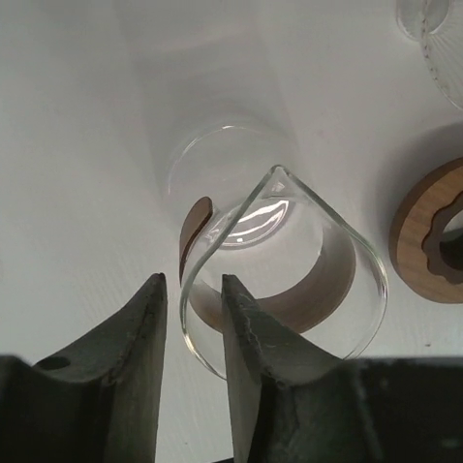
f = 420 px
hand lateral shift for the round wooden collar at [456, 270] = 16.9cm to the right
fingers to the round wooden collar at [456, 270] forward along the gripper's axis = 7.0cm
